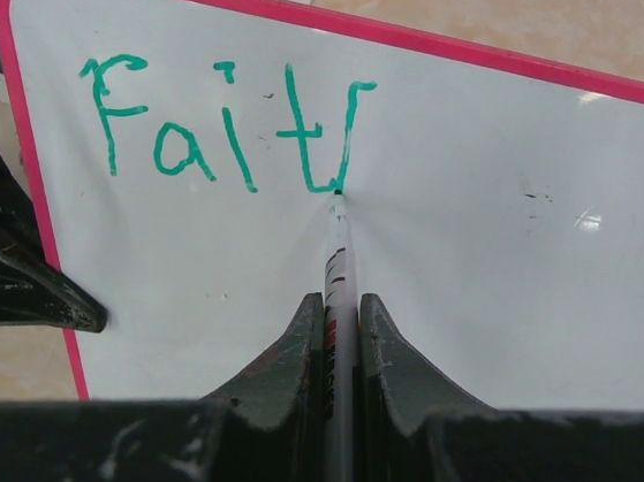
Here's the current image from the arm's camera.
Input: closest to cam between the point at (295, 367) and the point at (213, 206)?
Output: The point at (295, 367)
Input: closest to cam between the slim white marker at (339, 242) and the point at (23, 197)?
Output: The slim white marker at (339, 242)
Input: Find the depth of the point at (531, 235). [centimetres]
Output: 18.6 centimeters
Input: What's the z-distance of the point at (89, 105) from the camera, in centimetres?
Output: 19.0 centimeters
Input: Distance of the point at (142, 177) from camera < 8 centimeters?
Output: No
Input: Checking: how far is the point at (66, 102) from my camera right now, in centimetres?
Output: 19.1 centimeters
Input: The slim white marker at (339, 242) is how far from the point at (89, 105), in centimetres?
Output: 10.6 centimeters
